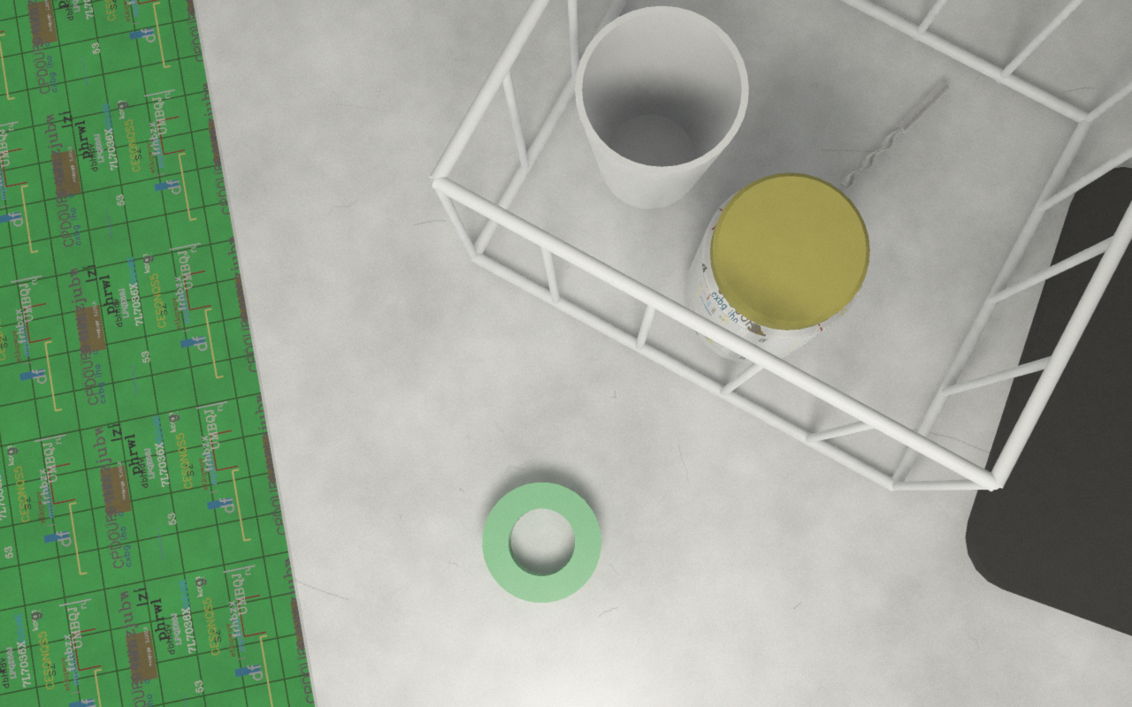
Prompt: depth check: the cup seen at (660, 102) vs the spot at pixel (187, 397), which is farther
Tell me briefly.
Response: The spot at pixel (187, 397), by depth.

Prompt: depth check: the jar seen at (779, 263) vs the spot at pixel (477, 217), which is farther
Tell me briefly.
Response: The spot at pixel (477, 217), by depth.

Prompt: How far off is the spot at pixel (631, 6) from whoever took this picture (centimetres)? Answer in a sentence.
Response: I'd estimate 61.6 cm.

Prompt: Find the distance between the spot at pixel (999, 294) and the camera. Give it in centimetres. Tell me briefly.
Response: 57.3 cm, roughly.

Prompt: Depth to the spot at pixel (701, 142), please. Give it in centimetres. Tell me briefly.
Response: Maybe 58.3 cm.

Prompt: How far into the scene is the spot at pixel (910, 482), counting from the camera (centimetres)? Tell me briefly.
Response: Roughly 54.6 cm from the viewpoint.

